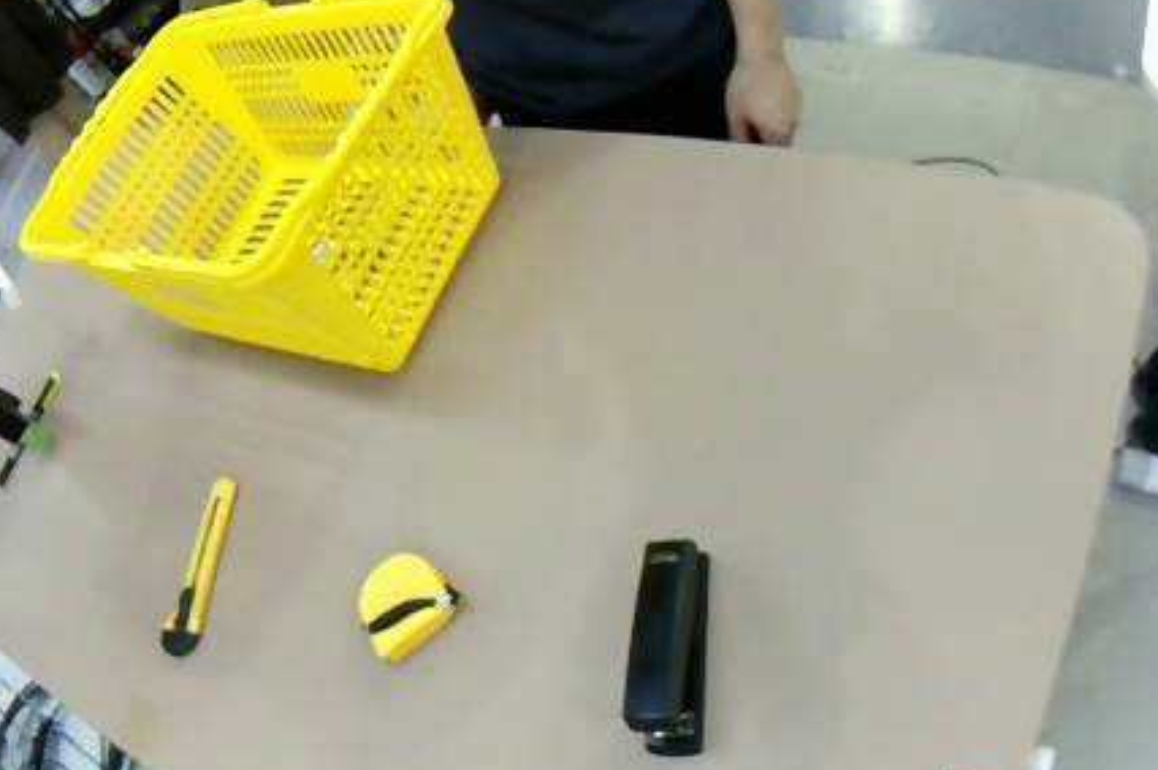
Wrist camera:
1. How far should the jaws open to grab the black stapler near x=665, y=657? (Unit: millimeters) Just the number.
41
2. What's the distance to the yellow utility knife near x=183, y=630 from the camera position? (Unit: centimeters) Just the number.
68.5
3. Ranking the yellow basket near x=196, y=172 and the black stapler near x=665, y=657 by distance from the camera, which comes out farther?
yellow basket
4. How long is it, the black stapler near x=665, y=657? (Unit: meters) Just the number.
0.120
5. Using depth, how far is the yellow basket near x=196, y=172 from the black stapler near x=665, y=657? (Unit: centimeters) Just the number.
63.9
